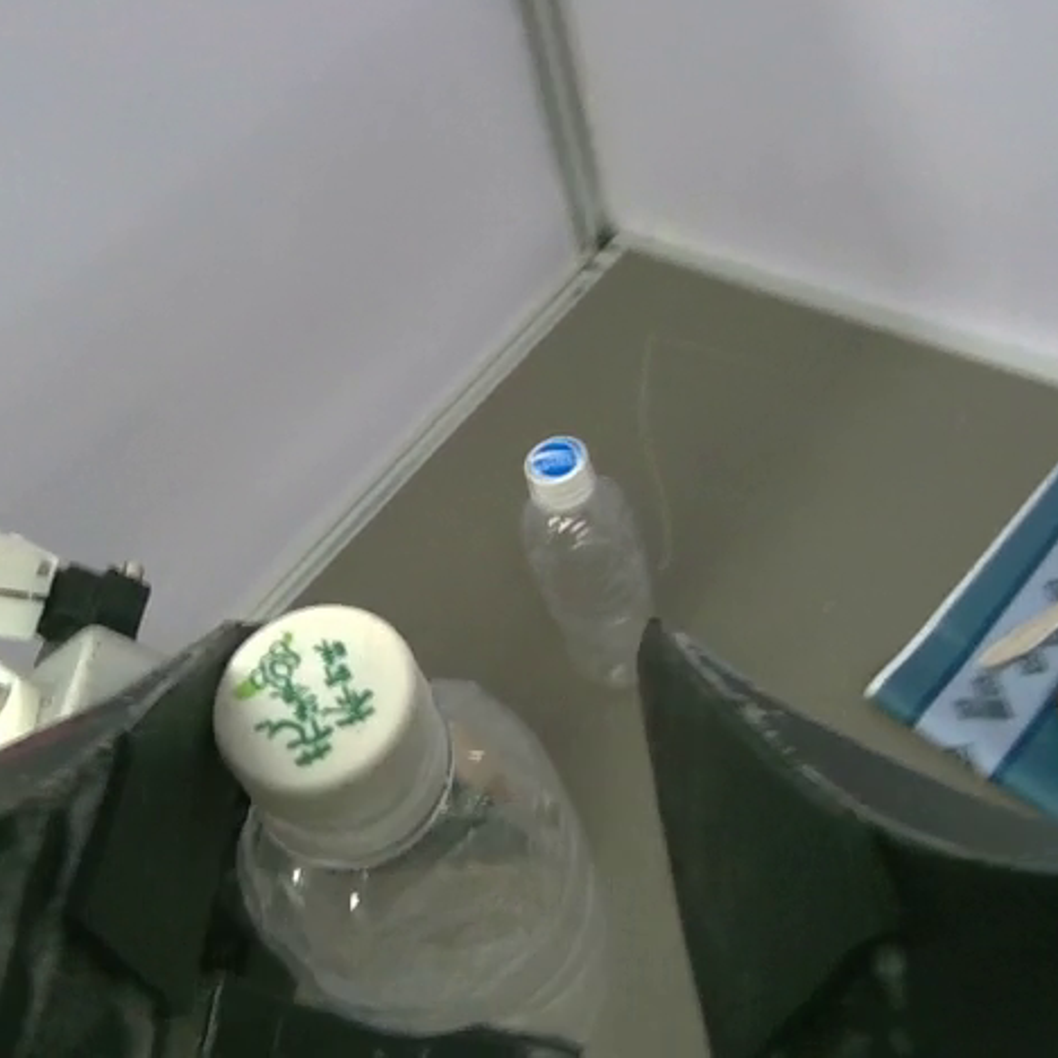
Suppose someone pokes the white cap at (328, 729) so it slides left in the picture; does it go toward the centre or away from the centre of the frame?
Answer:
away from the centre
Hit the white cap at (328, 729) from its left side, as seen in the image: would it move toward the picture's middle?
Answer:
yes
